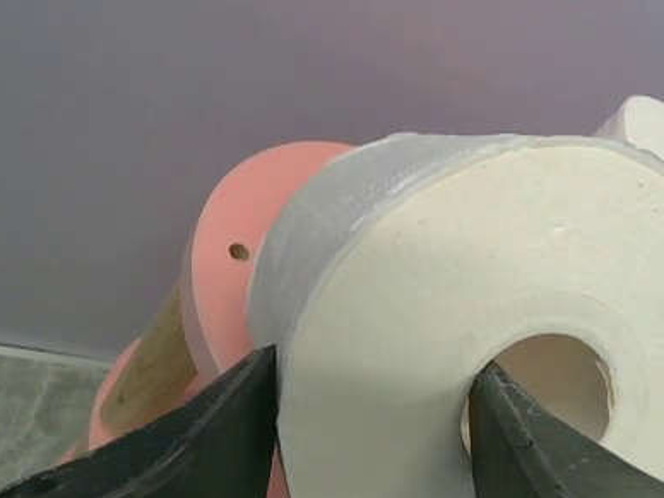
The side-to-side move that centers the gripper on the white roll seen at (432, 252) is 11 mm to the right.
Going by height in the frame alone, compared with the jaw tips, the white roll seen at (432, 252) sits higher.
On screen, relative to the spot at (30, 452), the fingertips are higher.
